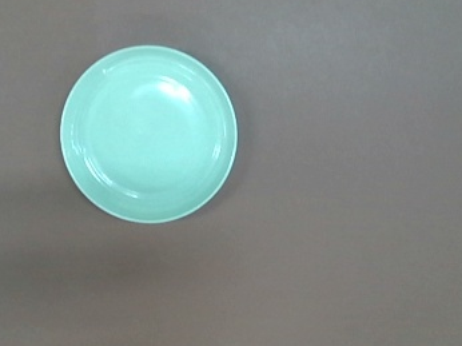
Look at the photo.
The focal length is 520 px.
Measure the width of the green plate @ 148,123 from the image.
Options: 19.7 centimetres | 12.9 centimetres
19.7 centimetres
Looking at this photo, what's the depth of the green plate @ 148,123?
Options: 59.7 centimetres | 16.1 centimetres | 31.0 centimetres
59.7 centimetres
